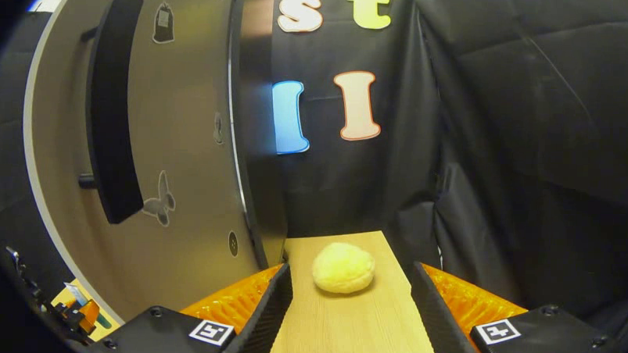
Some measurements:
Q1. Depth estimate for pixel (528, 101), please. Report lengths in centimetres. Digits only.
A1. 38.2

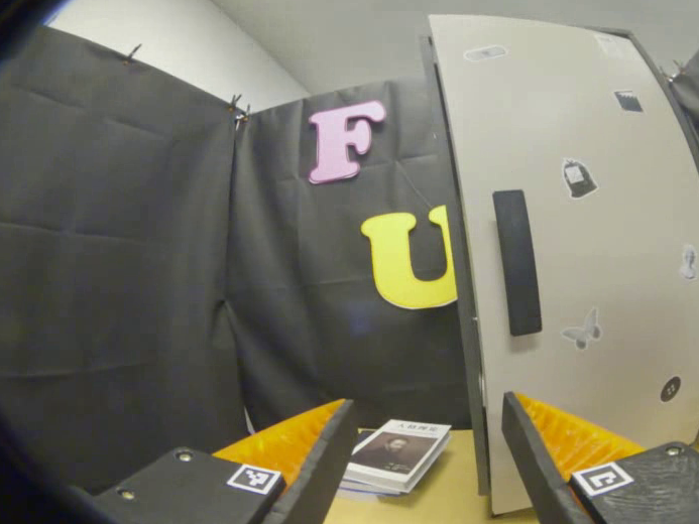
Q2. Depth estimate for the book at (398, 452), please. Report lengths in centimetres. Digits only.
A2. 62.4

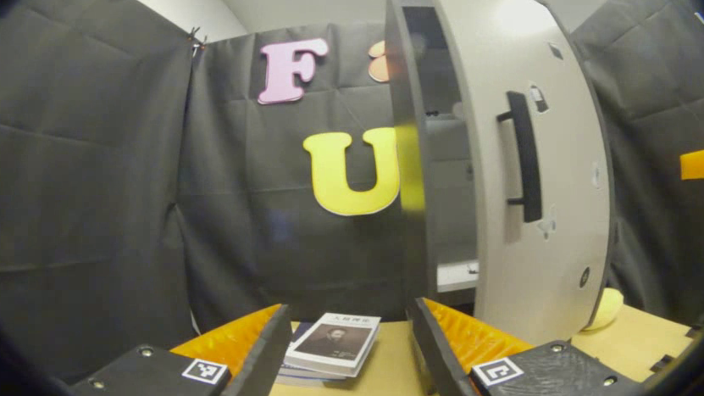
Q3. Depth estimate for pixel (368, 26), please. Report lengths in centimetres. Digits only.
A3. 111.3

